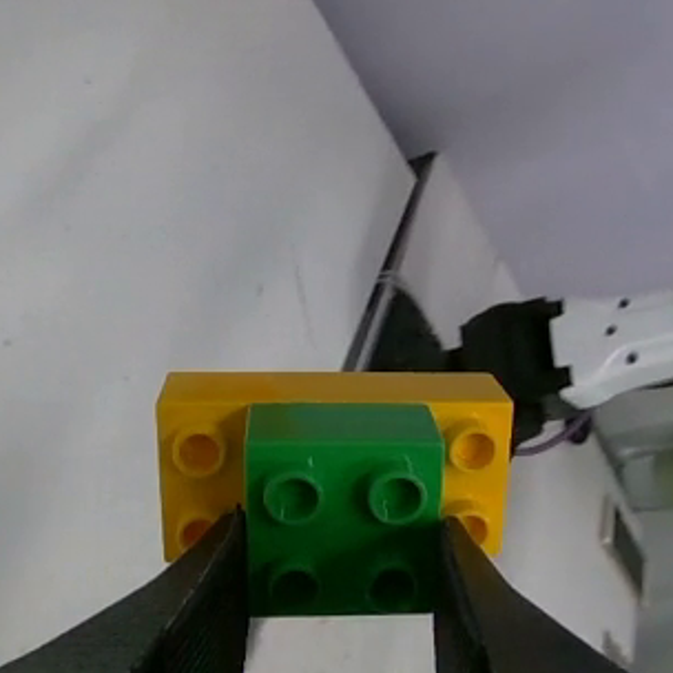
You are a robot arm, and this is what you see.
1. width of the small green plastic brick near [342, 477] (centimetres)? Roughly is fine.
3 cm wide.
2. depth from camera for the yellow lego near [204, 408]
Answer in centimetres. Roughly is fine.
The depth is 15 cm.
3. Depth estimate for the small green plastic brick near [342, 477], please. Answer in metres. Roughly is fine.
Roughly 0.14 m.
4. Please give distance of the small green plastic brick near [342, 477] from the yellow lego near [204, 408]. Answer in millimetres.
~30 mm
